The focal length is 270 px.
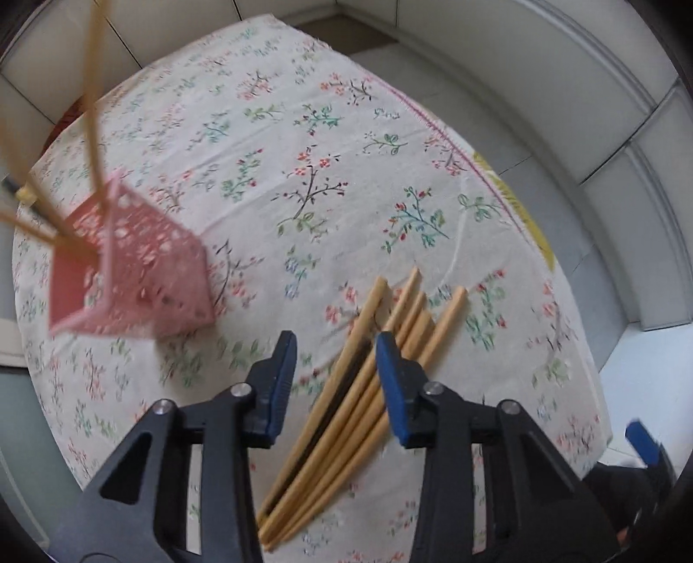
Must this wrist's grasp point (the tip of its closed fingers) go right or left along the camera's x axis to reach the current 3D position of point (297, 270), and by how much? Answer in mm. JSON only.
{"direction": "left", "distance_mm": 25}

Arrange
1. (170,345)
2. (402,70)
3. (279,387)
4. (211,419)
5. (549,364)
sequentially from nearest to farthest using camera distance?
(211,419) → (279,387) → (549,364) → (170,345) → (402,70)

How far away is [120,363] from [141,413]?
0.05m

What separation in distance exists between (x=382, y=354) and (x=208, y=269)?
0.14 meters

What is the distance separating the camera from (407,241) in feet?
0.57

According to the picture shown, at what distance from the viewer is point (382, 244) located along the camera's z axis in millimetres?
174

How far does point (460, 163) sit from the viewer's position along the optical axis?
0.586 feet

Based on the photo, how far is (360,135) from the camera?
198 millimetres

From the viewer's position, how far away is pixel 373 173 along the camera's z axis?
0.19 m

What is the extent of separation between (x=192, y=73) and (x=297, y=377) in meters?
0.39

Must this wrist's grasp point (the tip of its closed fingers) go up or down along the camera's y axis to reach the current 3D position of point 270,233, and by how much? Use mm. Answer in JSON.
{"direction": "up", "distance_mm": 63}

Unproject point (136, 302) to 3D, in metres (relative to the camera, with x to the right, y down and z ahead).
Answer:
(-0.092, 0.013, 0.099)

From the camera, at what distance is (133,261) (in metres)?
0.10

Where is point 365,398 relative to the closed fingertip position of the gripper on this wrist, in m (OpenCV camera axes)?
(0.019, 0.041, 0.018)

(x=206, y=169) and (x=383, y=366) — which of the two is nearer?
(x=383, y=366)

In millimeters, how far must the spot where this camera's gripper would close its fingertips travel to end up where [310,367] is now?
41

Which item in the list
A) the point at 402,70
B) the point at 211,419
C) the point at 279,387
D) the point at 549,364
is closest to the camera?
the point at 211,419

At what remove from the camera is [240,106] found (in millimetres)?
222

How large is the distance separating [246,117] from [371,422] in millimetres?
276

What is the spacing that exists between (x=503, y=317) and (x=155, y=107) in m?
0.44

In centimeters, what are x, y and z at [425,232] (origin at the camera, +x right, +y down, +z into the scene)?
(6.2, -2.8, 17.2)

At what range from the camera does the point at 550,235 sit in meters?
0.47

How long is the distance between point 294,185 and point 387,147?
0.259 ft

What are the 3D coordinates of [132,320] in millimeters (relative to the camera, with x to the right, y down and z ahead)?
(-106, 25, 108)

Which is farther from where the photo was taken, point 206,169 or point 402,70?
point 402,70

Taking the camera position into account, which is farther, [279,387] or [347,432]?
[347,432]

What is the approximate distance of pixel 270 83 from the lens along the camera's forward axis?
22.6 cm
